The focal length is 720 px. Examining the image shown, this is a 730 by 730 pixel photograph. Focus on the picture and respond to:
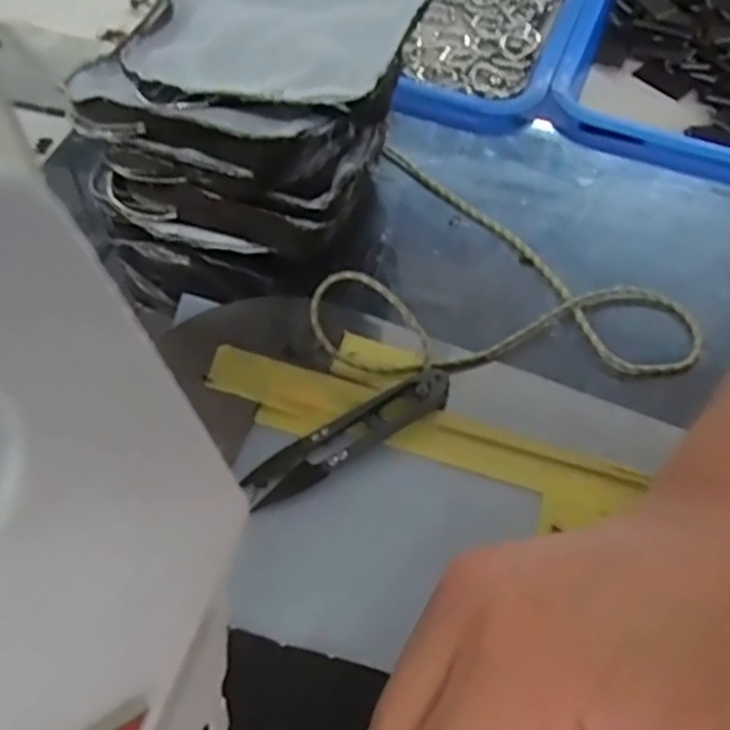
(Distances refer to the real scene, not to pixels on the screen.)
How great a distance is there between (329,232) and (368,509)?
0.14 metres

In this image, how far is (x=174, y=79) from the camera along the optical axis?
1.068 feet

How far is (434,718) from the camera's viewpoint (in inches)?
6.61

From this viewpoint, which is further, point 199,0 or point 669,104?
point 669,104

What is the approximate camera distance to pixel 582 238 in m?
0.41

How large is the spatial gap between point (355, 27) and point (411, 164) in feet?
0.34

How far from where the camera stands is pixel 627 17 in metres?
0.54

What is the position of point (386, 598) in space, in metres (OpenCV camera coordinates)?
(0.009, 0.096, 0.297)

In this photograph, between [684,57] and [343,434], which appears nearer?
[343,434]

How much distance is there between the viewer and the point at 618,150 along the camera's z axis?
45.0 centimetres

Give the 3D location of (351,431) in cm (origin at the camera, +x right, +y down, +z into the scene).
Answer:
(-0.6, 3.0, 32.6)

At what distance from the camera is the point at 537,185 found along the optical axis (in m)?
0.43

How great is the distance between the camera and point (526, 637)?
0.528 ft

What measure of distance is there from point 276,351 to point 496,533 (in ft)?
0.44

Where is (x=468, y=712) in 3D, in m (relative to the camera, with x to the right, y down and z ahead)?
(0.023, 0.078, 0.162)

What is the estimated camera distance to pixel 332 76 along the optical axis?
1.046 feet

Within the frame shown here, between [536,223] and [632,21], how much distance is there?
241 mm

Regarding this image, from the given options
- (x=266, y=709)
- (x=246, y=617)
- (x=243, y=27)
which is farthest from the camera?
(x=243, y=27)

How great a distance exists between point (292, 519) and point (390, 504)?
0.139 feet

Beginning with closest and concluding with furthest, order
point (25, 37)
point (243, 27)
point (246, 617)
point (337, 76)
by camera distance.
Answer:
point (246, 617)
point (337, 76)
point (243, 27)
point (25, 37)

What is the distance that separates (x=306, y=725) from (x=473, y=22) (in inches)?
19.78

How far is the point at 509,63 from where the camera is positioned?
1.704 ft

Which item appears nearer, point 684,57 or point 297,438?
point 297,438
